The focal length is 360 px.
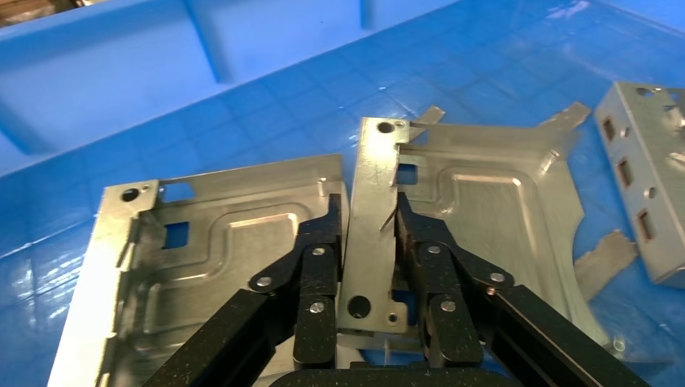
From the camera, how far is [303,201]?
196mm

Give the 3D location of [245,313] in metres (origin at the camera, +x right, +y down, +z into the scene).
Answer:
(-0.026, 0.032, 0.094)

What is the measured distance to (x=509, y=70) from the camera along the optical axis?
25.8cm

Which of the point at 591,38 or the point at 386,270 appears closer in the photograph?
the point at 386,270

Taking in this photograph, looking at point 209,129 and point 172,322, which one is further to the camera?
point 209,129

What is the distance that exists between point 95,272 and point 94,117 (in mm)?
139

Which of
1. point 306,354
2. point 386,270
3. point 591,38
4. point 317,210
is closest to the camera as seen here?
point 306,354

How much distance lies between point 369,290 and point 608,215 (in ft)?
0.464

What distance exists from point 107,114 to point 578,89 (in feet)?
1.060

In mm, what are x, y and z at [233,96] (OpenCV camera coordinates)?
(-82, -74, 268)

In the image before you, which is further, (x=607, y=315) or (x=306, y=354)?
(x=607, y=315)

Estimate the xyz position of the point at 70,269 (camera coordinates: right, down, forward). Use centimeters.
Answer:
(-14.6, 4.1, 18.7)

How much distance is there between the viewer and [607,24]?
0.922ft

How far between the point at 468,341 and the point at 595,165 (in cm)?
17.7

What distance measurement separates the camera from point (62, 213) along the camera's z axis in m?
0.212

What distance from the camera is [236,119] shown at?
0.251 meters

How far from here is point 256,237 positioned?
0.186 meters

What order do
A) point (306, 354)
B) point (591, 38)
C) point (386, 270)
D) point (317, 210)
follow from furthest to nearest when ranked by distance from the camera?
point (591, 38) > point (317, 210) > point (386, 270) > point (306, 354)

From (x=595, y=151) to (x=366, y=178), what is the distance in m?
0.150

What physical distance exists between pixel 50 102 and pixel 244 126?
117 mm

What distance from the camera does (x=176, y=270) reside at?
0.177 metres

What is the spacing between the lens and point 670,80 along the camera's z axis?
0.244m

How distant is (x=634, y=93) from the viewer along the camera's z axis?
197mm
